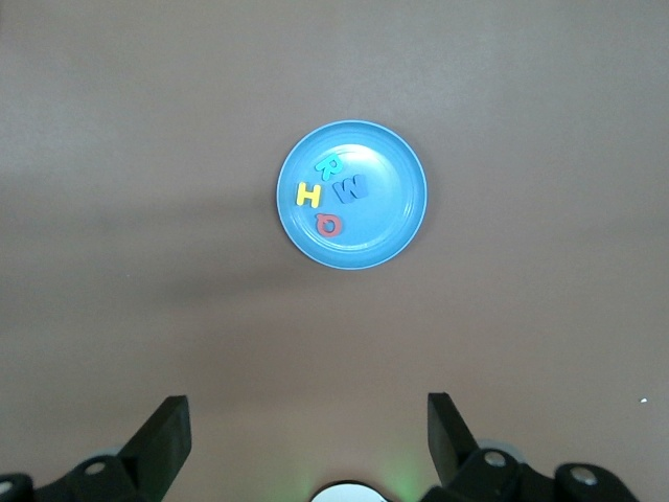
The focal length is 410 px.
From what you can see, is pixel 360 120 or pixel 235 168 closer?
pixel 360 120

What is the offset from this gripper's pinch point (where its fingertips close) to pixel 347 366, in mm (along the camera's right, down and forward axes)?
(27, 116, 461)

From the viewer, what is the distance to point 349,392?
0.638m

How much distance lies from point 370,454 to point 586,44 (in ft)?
2.203

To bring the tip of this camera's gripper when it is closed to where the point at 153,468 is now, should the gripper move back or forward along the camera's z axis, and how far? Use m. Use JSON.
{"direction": "back", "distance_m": 0.045}

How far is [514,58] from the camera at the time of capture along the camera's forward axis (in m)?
0.507

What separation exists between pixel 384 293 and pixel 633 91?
16.49 inches

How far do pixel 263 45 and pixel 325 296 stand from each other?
0.345 m

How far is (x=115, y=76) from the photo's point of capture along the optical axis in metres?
0.514

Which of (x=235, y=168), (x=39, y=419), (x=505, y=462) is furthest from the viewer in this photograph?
(x=39, y=419)

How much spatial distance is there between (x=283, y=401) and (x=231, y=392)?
0.084m

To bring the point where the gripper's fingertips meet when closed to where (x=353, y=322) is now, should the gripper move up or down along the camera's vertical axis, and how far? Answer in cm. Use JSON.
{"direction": "down", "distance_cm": 4.5}

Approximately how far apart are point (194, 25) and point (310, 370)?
50.2 cm

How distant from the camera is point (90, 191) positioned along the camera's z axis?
553 millimetres

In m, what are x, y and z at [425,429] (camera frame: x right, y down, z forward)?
(0.145, 0.288, 0.656)

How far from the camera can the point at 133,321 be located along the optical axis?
1.989ft

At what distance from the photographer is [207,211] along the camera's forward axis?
1.839ft

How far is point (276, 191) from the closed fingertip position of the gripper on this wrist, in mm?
421

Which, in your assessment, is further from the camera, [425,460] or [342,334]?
[425,460]

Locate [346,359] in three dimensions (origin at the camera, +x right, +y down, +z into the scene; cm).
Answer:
(1.5, 16.4, 62.2)

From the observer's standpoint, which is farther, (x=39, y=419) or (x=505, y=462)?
(x=39, y=419)

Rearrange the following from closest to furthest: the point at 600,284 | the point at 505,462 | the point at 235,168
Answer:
the point at 505,462 → the point at 235,168 → the point at 600,284

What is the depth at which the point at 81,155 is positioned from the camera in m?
0.540

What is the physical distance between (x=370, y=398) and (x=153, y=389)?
0.345m

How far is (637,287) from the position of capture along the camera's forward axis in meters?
0.588

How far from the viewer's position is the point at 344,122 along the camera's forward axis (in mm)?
510

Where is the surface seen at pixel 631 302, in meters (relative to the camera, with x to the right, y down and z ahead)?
(0.438, 0.074, 0.595)
